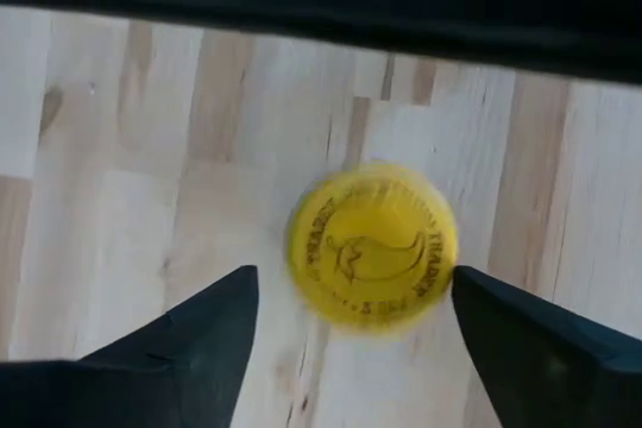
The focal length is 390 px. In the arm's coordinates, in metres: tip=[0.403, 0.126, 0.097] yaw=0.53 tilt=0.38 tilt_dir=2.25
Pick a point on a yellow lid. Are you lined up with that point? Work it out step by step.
Yellow lid: pixel (373, 230)
Going straight down, the gripper lands at: (357, 280)
Offset right in the picture ≈ 0.004 m
Offset up in the picture ≈ 0.014 m
Picture right, in the arm's axes = (cos(yaw), sin(yaw)) = (cos(0.53), sin(0.53)) = (0.863, 0.506)
Picture up, in the arm's axes = (-sin(yaw), cos(yaw)) = (-0.506, 0.863)
Move = offset right * picture right + offset up * picture up = 0.004 * (0.863, 0.506) + 0.014 * (-0.506, 0.863) = (-0.004, 0.014) m
New position = tip + move = (0.403, 0.126) + (-0.004, 0.014) = (0.399, 0.140) m
Distance to move = sqrt((-0.004)^2 + 0.014^2) = 0.015 m
Lined up (within 0.02 m)? 0.015 < 0.02, so yes
